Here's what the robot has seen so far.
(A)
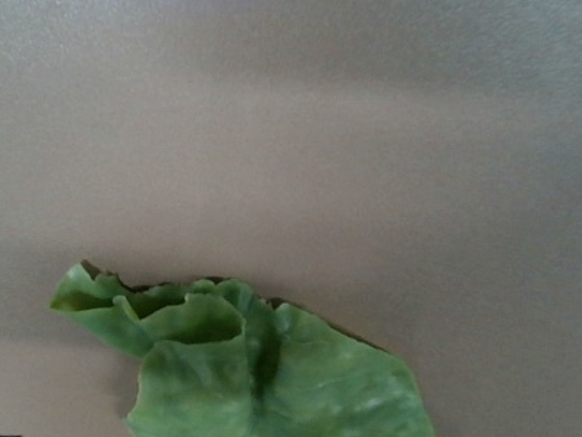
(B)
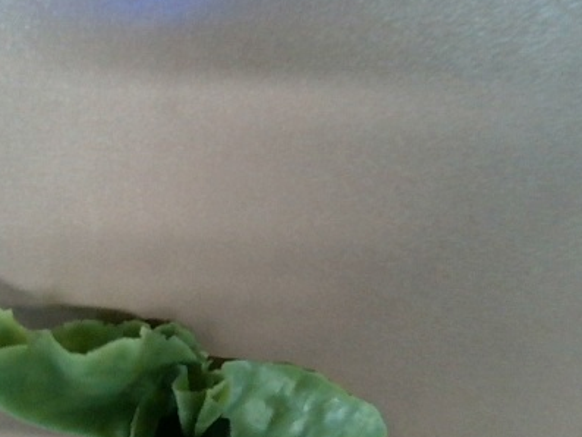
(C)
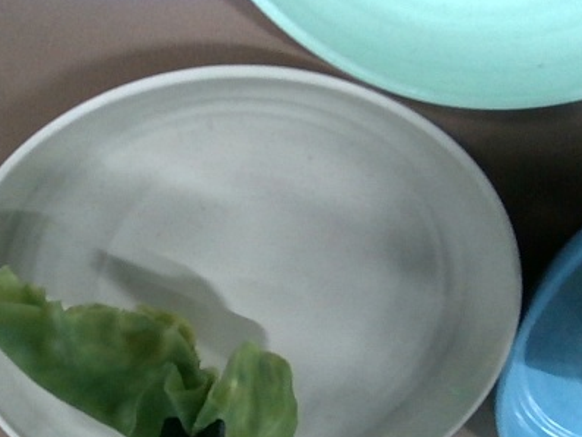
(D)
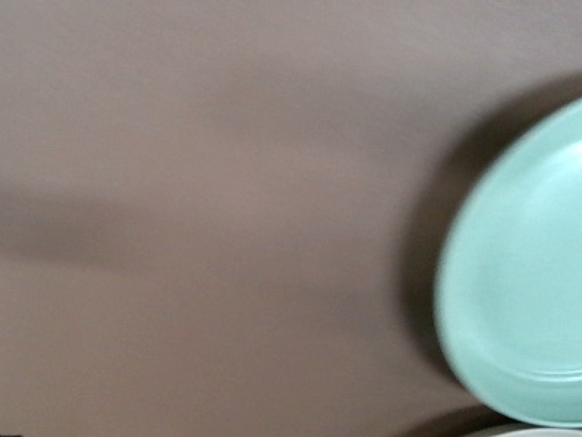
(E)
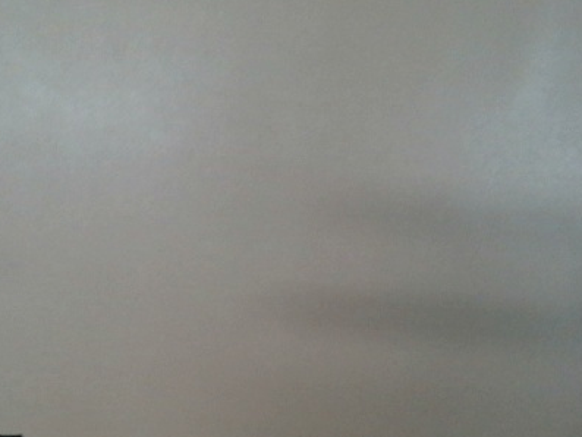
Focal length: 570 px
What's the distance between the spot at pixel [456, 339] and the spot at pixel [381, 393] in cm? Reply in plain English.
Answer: Around 9.0 centimetres.
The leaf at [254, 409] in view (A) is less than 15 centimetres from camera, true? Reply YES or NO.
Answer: NO
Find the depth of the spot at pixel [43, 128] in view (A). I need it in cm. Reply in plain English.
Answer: I'd say 16.3 centimetres.
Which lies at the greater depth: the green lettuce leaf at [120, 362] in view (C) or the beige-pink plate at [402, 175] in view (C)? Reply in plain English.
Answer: The more distant is the beige-pink plate.
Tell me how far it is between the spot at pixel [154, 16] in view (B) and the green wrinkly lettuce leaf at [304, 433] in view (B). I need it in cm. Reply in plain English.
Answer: approx 11.3 centimetres
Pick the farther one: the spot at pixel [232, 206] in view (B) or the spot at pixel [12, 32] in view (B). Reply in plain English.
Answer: The spot at pixel [232, 206] in view (B) is the more distant one.
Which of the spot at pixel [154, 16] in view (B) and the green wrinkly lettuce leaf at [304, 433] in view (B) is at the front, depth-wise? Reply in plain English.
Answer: The spot at pixel [154, 16] in view (B) is nearer the lens.
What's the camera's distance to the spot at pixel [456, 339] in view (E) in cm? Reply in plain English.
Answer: The camera is 56.6 centimetres from the spot at pixel [456, 339] in view (E).
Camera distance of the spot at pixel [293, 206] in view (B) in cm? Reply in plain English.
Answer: That's 13.8 centimetres.
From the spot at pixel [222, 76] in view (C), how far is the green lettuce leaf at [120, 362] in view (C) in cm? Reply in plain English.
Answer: Just about 8.5 centimetres.
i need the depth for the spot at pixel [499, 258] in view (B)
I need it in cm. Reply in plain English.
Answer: Estimated at 15.4 centimetres.
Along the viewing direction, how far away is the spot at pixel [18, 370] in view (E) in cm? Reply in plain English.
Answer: The spot at pixel [18, 370] in view (E) sits about 54.0 centimetres away.
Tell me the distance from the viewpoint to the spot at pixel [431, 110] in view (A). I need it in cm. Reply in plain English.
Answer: I'd estimate 17.0 centimetres.
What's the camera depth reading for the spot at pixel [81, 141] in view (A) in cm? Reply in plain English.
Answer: 16.5 centimetres from the camera.
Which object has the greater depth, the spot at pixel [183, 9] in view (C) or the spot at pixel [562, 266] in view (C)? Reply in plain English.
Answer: Probably the spot at pixel [562, 266] in view (C).
